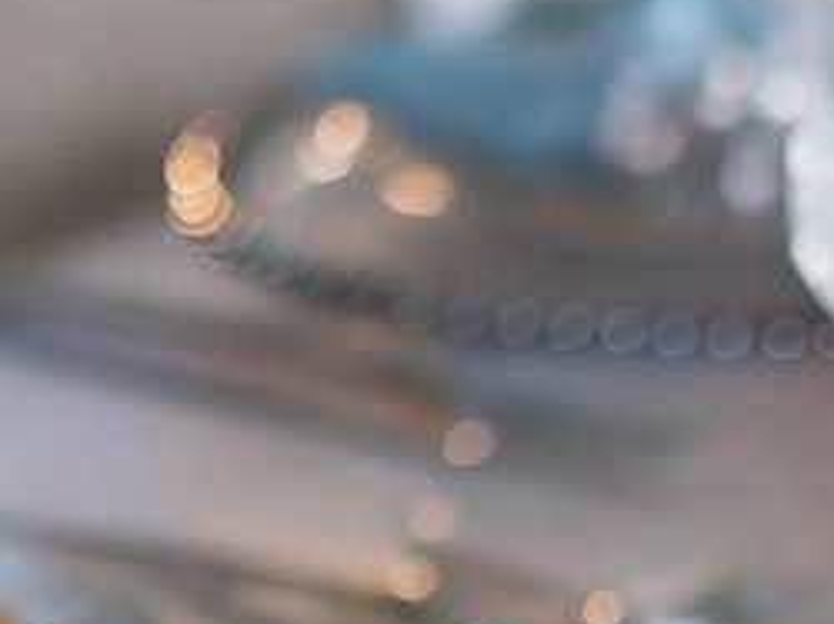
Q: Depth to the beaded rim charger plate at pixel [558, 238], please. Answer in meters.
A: 1.87 meters.
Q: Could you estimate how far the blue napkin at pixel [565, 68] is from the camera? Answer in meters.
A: 1.92 meters.
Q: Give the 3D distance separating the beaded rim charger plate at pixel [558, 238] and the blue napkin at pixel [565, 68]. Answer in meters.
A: 0.07 meters.
